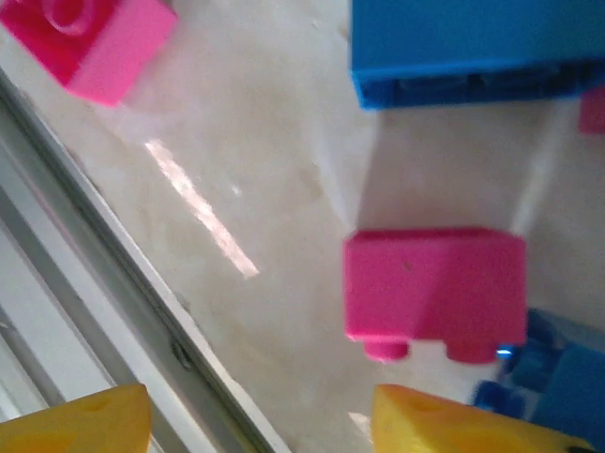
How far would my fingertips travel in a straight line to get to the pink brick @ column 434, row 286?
approximately 4.5 centimeters

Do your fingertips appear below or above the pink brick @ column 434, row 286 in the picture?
below

